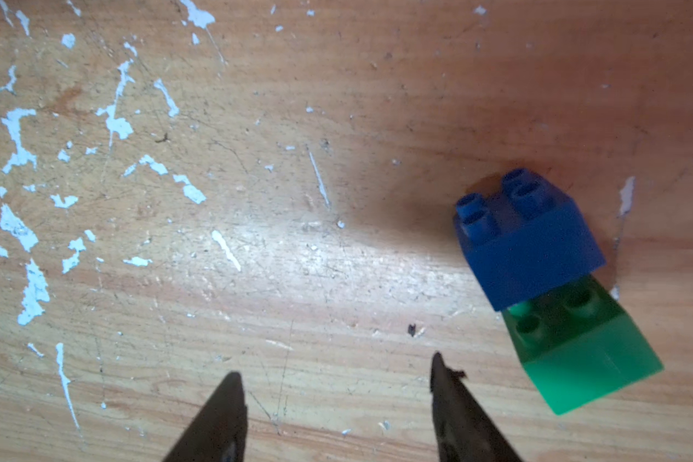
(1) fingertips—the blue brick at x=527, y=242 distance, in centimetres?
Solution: ~6.2 centimetres
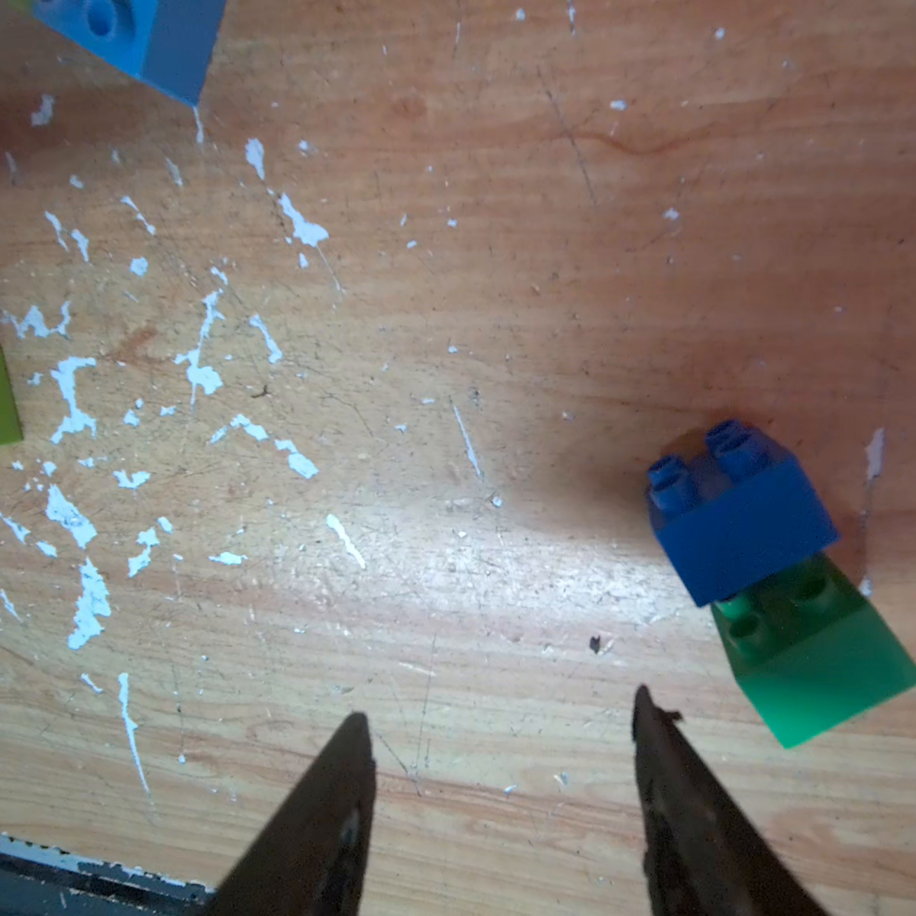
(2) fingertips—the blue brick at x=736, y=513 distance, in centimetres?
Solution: ~6.2 centimetres
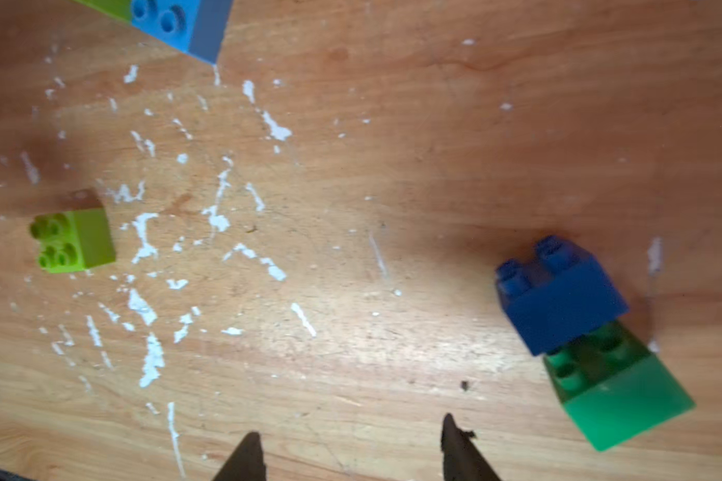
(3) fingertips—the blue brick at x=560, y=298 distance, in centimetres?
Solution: ~7.7 centimetres
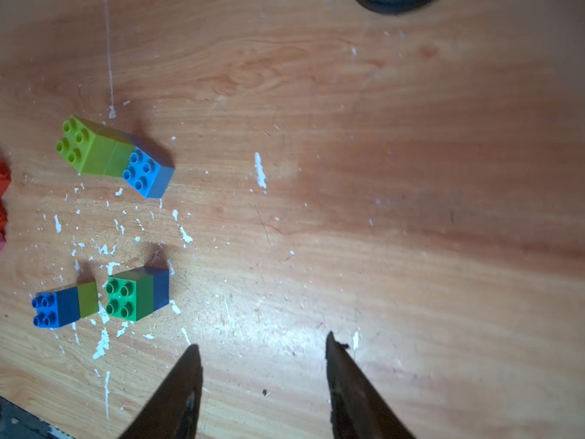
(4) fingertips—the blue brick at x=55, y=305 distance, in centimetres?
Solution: ~25.9 centimetres
